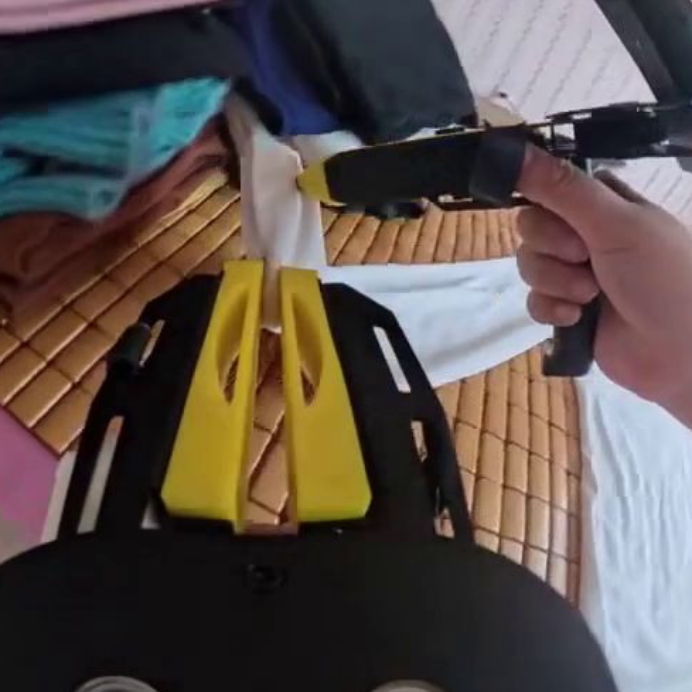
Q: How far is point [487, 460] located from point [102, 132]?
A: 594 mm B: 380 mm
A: B
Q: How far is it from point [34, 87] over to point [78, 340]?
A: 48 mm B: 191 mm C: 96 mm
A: B
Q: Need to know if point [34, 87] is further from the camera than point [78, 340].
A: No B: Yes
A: A
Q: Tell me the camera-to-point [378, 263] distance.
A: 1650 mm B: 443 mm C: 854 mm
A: B
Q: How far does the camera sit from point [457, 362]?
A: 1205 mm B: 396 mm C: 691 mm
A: B
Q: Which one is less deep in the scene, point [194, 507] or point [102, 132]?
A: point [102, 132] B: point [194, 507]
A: B
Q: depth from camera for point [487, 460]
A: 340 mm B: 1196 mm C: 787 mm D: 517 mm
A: A
